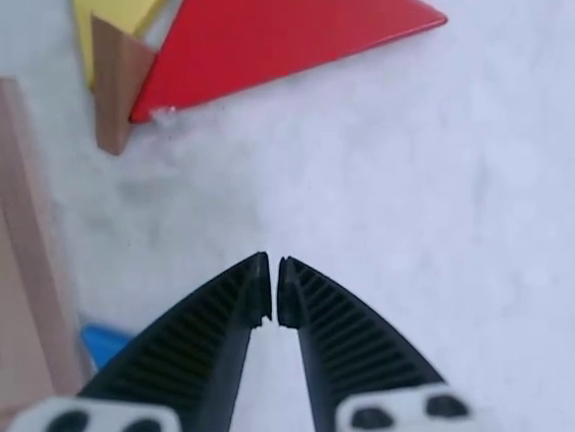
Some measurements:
1. Farther one, point <7, 244> or the red triangle at <267, 33>? Use a full sentence.
Measured from the camera, the farther of point <7, 244> and the red triangle at <267, 33> is point <7, 244>.
2. Estimate the camera's range to point <230, 339>. Measure in cm. Use a full sentence.
In camera coordinates, point <230, 339> has a depth of 10.2 cm.
3. Report the point-to-point distance between the red triangle at <267, 33> and the small blue triangle at <105, 345>. Measure in cm. Use a full sentence.
The straight-line distance between the red triangle at <267, 33> and the small blue triangle at <105, 345> is 11.2 cm.
4. If you measured straight from point <358, 373> to point <276, 357> with a ruler, what would you get? Measure in cm. Use a full sentence.
Going straight from point <358, 373> to point <276, 357> covers 7.9 cm.
